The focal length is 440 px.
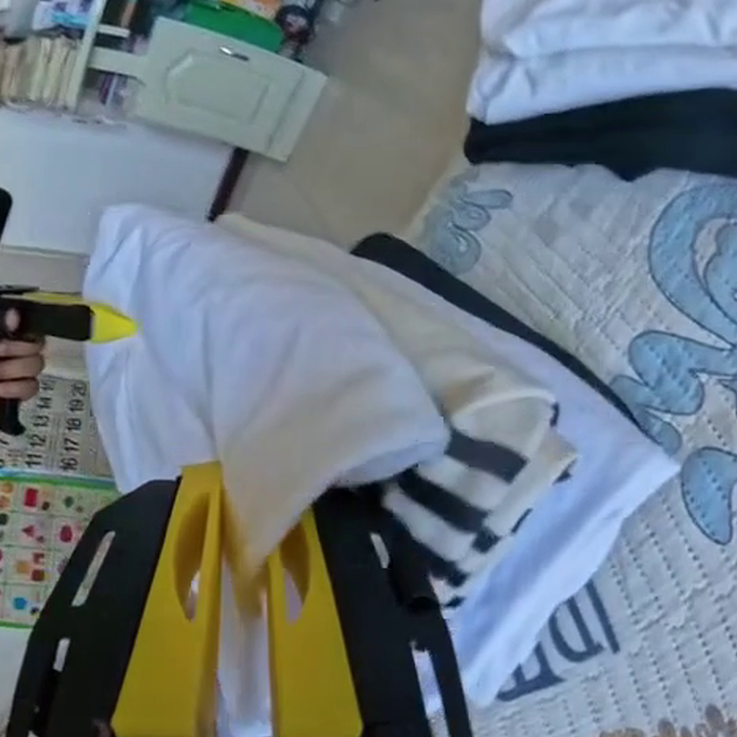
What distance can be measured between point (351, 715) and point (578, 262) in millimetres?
232

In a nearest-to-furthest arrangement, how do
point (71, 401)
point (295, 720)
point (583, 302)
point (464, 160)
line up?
point (295, 720)
point (583, 302)
point (464, 160)
point (71, 401)

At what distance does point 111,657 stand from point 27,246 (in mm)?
2608

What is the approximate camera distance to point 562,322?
0.741ft

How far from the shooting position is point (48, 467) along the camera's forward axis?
1224 mm

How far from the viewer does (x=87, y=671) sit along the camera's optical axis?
0.155ft

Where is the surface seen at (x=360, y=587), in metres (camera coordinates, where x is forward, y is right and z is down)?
(0.077, 0.000, 0.040)

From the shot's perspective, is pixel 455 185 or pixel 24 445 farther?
pixel 24 445

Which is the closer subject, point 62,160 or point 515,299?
point 515,299

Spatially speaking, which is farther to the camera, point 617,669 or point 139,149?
point 139,149

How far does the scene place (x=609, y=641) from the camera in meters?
0.16

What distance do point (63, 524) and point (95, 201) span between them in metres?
1.60

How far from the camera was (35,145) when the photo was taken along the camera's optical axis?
1.58 metres

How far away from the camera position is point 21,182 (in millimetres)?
1656

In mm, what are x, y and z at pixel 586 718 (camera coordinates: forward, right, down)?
(153, 113, 146)

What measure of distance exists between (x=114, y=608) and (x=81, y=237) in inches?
98.35

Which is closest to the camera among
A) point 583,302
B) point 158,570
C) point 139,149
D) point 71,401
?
point 158,570

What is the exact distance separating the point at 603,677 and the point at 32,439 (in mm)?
1706

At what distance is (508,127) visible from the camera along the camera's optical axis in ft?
0.88

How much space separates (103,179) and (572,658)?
237.1cm

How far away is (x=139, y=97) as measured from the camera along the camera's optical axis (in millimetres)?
1451

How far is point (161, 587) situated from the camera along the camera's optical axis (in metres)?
0.07

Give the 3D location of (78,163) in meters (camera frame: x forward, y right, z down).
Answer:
(1.727, -1.262, -1.057)
